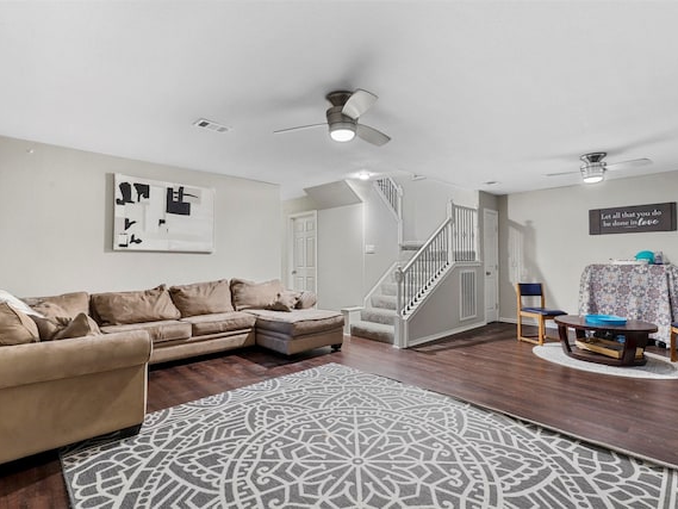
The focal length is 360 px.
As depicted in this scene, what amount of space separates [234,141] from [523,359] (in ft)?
13.5

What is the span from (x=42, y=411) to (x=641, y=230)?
709 centimetres

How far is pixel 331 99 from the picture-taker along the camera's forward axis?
283 centimetres

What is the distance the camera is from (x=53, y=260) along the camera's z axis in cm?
404

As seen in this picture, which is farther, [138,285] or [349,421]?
[138,285]

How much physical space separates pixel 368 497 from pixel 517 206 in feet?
20.6

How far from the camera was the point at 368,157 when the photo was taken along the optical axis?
4725 mm

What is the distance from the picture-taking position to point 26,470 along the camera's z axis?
2.02 m

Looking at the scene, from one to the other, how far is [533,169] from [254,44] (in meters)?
4.33

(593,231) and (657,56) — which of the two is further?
(593,231)

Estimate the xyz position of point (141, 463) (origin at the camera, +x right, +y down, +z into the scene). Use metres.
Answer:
(-1.12, 1.18, 2.07)

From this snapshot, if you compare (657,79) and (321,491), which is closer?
(321,491)

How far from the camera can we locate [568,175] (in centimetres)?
532

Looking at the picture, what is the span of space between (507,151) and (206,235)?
13.4 feet

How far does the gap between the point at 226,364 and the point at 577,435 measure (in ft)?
10.8

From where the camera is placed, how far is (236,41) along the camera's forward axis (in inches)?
84.5

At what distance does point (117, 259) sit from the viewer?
449cm

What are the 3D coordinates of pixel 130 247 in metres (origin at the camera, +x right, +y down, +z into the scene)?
(-2.58, -0.09, 4.52)

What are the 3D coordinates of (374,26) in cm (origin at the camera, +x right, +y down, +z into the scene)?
(20, -125, 201)

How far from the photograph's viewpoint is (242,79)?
261 cm

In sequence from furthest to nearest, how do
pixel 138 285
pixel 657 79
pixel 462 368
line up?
pixel 138 285, pixel 462 368, pixel 657 79

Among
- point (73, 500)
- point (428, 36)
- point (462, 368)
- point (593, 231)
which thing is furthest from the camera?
point (593, 231)

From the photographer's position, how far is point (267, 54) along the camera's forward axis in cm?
228
